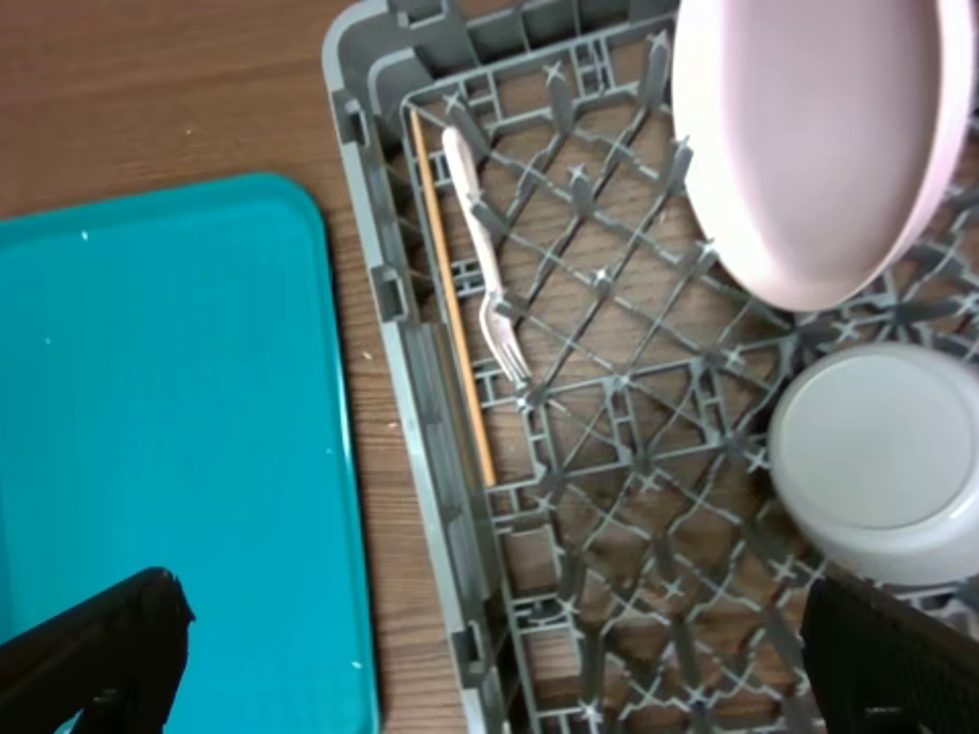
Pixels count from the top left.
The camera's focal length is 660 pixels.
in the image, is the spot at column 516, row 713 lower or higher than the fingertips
lower
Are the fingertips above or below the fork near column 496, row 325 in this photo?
below
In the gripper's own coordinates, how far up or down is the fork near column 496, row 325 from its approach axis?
down: 0.079 m
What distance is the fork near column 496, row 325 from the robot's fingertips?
0.326 m
